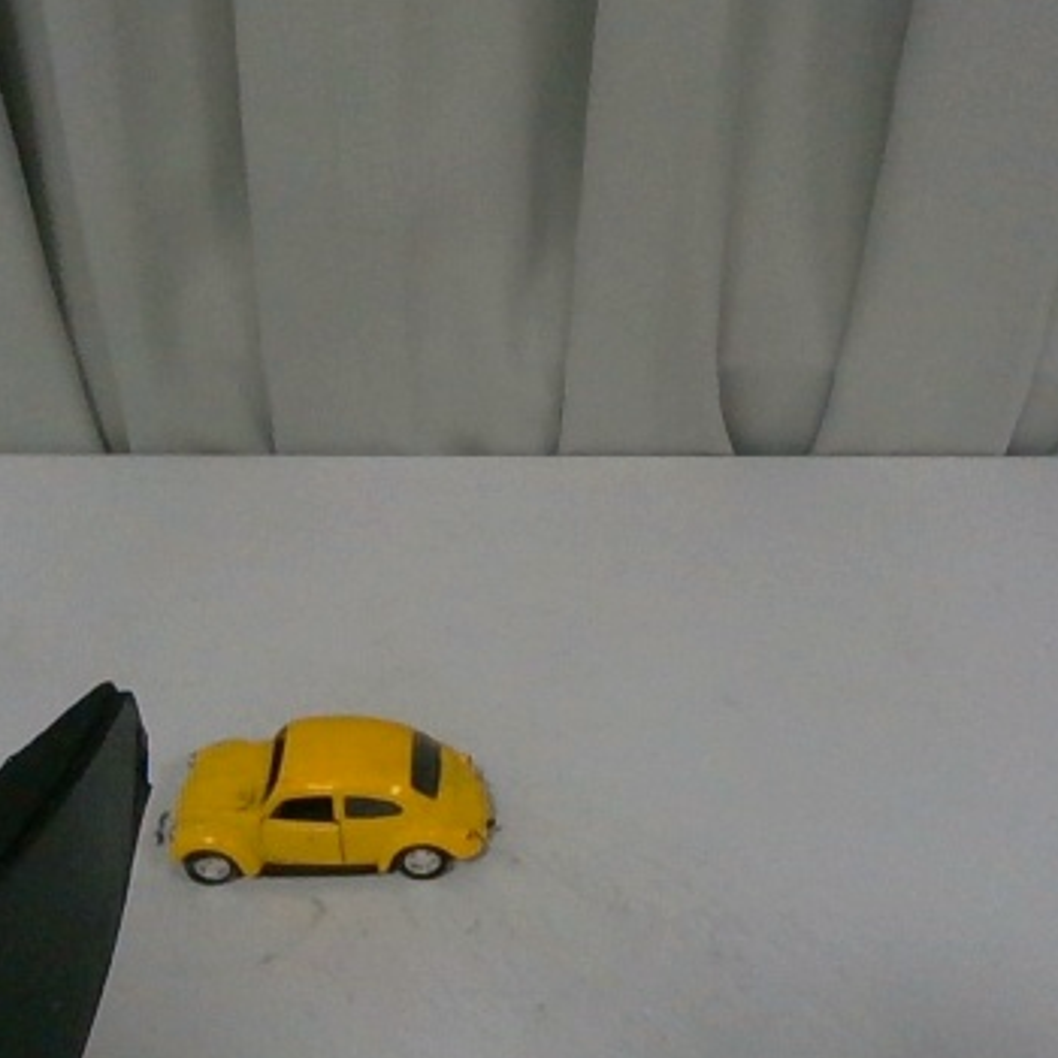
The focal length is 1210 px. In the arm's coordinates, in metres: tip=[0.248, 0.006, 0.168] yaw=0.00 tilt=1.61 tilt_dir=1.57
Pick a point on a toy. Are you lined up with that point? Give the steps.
Toy: at (334, 799)
Going straight down, the gripper lands: below the picture
Offset right in the picture ≈ -0.059 m
Offset up in the picture ≈ 0.210 m
Picture right, in the arm's axes = (cos(yaw), sin(yaw)) = (cos(0.00), sin(0.00)) = (1.000, 0.000)
Picture up, in the arm's axes = (-sin(yaw), cos(yaw)) = (0.000, 1.000)
Move = offset right × picture right + offset up × picture up = -0.059 × (1.000, 0.000) + 0.210 × (0.000, 1.000) = (-0.059, 0.210) m
New position = tip + move = (0.248, 0.006) + (-0.059, 0.210) = (0.189, 0.216) m
Length of the move = √((-0.059)² + 0.210²) = 0.218 m
Lined up (within 0.02 m)? 0.218 ≥ 0.02, so no
